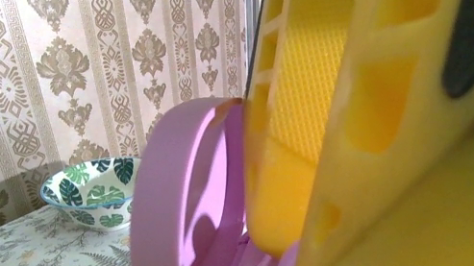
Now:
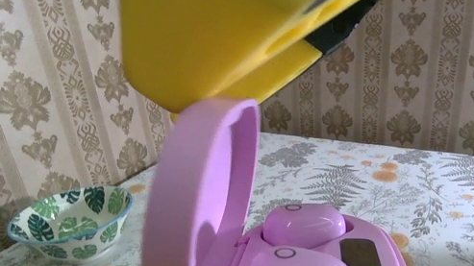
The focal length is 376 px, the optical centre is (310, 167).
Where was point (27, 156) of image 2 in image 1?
[62, 121]
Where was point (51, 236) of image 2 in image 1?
[80, 202]
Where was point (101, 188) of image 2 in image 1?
[130, 160]
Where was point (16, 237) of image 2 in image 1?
[48, 199]
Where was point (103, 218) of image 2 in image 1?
[130, 189]
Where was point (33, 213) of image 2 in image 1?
[64, 178]
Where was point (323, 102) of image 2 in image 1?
hidden
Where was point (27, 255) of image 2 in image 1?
[56, 218]
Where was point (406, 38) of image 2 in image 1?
hidden
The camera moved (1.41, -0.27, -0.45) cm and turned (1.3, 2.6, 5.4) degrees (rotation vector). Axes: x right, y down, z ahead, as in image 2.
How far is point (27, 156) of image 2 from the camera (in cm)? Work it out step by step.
In image 1: (62, 121)
Lens distortion: small
Corrected for the turn = (62, 121) rotated by (-1.3, -2.6, -5.4) degrees = (34, 153)
Disparity in x = 34 - 27 = 7 px, too small to triangulate
Depth by eye ≈ 47.9 cm
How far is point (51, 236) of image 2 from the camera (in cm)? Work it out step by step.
In image 1: (80, 202)
Lens distortion: small
Corrected for the turn = (80, 202) rotated by (-1.3, -2.6, -5.4) degrees = (60, 235)
Disparity in x = 60 - 51 = 9 px, too small to triangulate
Depth by eye ≈ 44.0 cm
